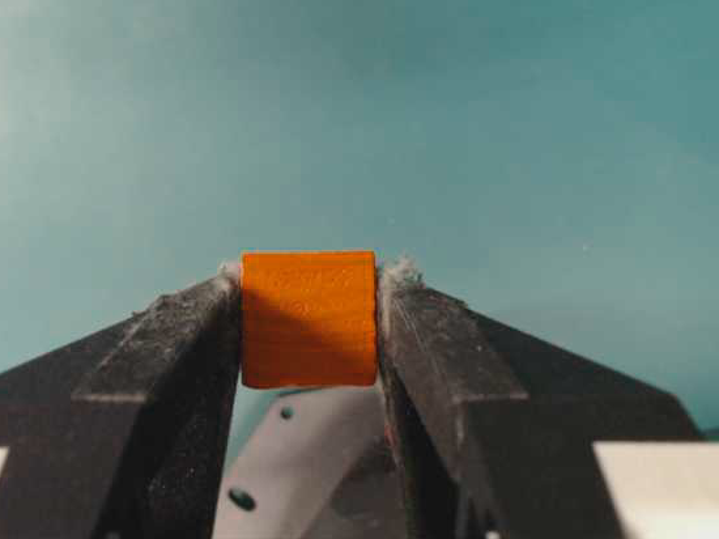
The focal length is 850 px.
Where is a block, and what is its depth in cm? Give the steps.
Pixel: (309, 300)
Edge pixels: (307, 253), (309, 385)
Size in the image = √((309 - 307)² + (385 - 253)²) = 132 px
Real size ≈ 2.4 cm
Depth = focal length × real size / size in the image = 850 × 2.4 / 132 = 15.5 cm
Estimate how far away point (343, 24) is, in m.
0.35
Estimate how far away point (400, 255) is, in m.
0.34
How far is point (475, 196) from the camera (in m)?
0.34
